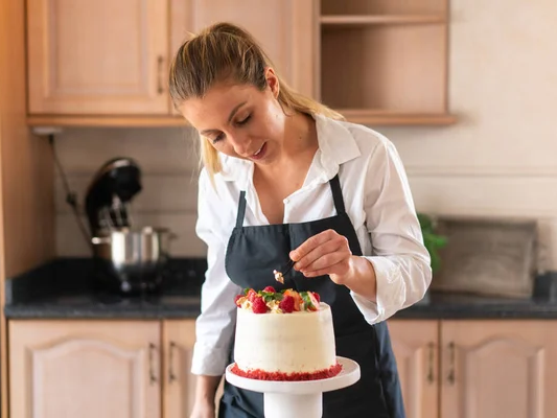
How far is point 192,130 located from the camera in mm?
2796

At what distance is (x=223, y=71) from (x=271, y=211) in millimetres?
349

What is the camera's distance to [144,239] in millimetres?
2670

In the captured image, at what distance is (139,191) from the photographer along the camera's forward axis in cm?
284

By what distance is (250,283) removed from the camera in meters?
1.61

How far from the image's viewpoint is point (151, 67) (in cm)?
267

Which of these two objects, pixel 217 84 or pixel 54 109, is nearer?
pixel 217 84

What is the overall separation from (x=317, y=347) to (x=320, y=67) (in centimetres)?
164

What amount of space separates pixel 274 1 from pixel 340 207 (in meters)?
1.29

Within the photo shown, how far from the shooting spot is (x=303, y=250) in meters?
1.21

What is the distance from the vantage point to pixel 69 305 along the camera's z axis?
98.2 inches

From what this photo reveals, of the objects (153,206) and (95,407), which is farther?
(153,206)

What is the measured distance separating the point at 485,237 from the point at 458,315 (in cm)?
46

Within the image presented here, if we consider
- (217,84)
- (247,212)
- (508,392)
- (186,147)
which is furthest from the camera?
(186,147)

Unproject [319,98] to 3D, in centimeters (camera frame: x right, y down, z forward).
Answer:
(13, -35, 273)

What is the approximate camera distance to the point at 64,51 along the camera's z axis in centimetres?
268

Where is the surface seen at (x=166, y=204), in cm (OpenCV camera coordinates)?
(-39, -2, 301)

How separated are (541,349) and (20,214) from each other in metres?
1.62

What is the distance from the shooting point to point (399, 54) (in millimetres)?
2885

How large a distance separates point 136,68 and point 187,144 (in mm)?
386

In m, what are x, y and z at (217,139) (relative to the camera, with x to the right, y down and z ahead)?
(-0.10, -0.12, 1.41)

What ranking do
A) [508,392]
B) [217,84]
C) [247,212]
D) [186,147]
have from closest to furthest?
[217,84] < [247,212] < [508,392] < [186,147]

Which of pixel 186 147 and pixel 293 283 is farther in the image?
pixel 186 147
